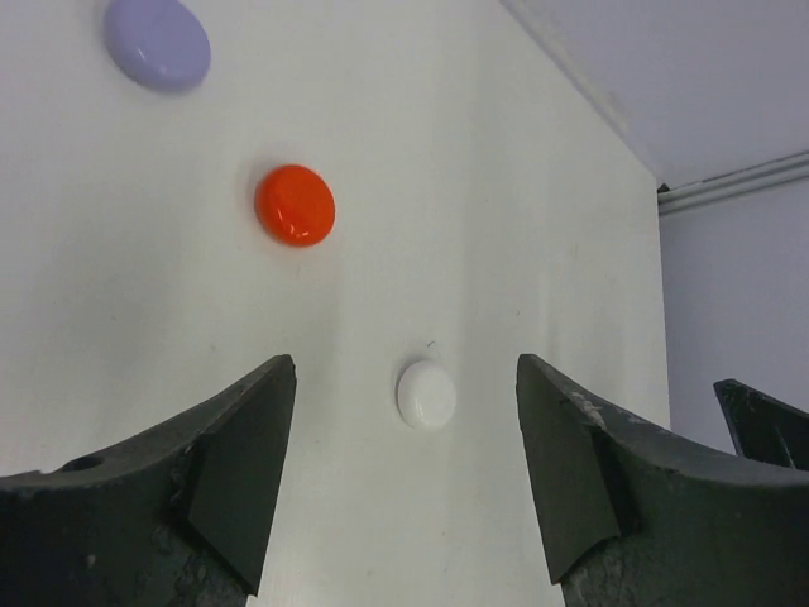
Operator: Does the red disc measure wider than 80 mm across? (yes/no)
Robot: No
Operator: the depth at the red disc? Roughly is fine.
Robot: Around 282 mm.
